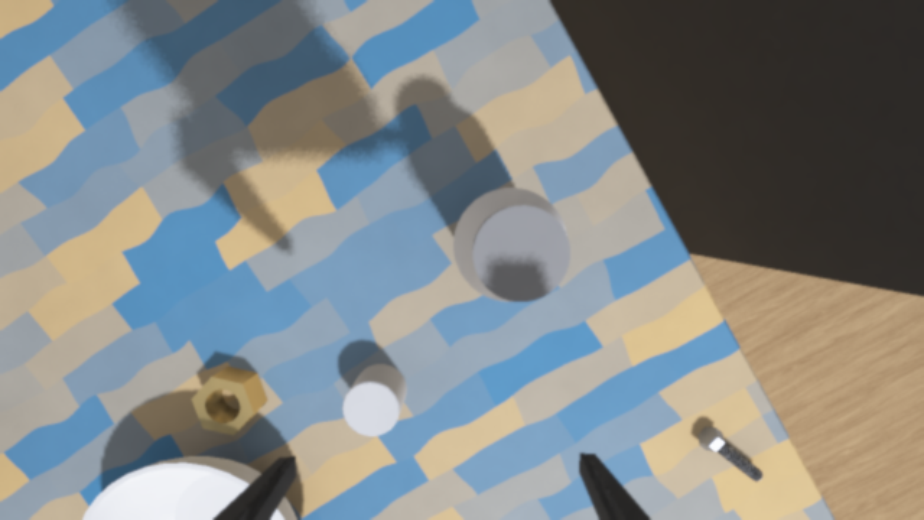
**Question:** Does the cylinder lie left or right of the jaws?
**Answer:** Left

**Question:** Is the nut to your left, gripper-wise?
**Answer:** Yes

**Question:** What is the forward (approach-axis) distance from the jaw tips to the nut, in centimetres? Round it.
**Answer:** 11 cm

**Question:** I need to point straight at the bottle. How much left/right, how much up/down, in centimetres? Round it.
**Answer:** 2 cm to the right / 7 cm up

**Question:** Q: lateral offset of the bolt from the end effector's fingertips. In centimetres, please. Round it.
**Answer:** 17 cm to the right

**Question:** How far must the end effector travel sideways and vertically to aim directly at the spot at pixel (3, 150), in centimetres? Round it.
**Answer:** 26 cm to the left / 12 cm up

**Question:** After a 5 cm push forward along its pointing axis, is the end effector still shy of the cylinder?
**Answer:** Yes

